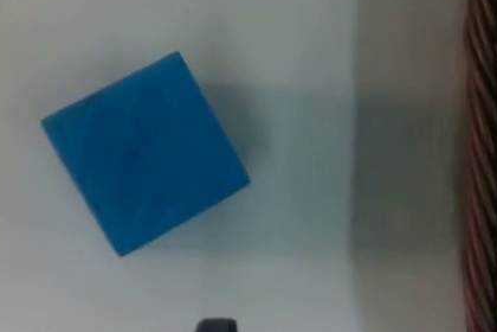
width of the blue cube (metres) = 0.05
